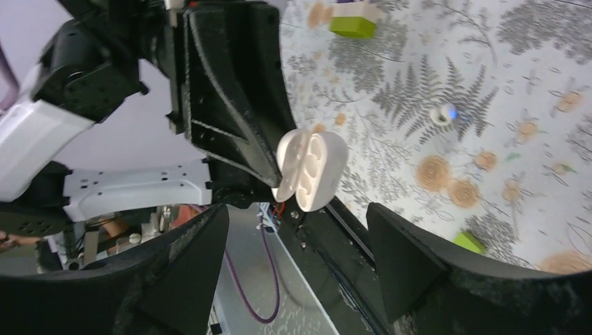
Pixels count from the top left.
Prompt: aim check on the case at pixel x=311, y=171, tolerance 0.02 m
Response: No.

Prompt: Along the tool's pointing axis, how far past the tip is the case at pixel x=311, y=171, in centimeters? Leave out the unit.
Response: 5.2

